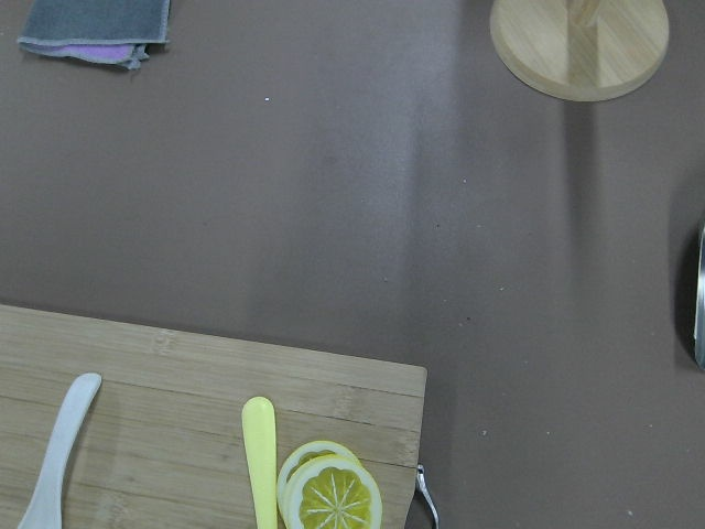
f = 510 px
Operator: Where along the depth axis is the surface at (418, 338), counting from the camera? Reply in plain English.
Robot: About 36.8 cm from the camera.
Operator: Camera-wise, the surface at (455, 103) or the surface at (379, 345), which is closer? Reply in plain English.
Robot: I'd say the surface at (379, 345).
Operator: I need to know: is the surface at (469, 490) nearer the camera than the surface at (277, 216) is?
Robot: yes
